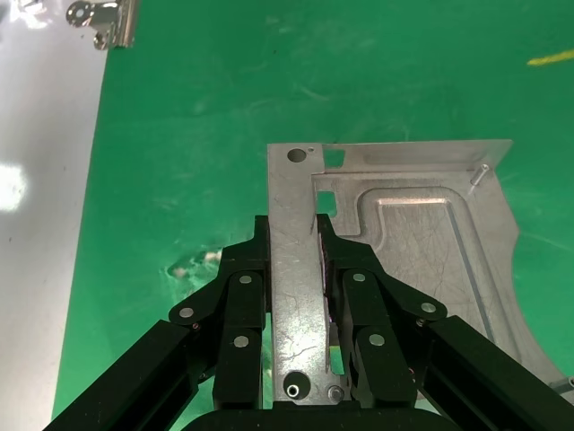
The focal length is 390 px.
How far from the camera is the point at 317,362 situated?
0.12m

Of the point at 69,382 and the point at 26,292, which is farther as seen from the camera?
the point at 26,292

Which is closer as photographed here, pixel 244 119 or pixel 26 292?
pixel 244 119

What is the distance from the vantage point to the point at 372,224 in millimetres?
182

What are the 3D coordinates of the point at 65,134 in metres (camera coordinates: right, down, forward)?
(-0.250, -0.091, 0.424)

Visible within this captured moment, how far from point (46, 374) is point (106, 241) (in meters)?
0.20

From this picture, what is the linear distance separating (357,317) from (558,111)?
0.613ft

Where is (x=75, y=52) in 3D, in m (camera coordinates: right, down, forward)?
(-0.260, -0.200, 0.465)

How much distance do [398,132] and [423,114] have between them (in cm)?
1.8

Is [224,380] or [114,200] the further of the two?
[114,200]

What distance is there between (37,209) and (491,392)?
0.45m

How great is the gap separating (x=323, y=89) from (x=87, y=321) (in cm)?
21.0

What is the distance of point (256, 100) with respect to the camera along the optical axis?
258mm

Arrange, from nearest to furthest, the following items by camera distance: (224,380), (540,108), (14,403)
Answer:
(224,380) < (540,108) < (14,403)

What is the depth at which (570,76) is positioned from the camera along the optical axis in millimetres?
220

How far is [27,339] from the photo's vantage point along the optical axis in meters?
0.37

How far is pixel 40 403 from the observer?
351mm

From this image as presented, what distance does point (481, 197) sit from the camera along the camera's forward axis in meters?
0.19

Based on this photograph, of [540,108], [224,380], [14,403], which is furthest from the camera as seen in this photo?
[14,403]

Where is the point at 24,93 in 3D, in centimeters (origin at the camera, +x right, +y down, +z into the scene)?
(-32.3, -15.0, 46.1)

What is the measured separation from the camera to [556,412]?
0.08 m

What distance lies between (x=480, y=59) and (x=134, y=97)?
0.23 meters

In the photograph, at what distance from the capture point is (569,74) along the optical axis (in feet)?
0.72
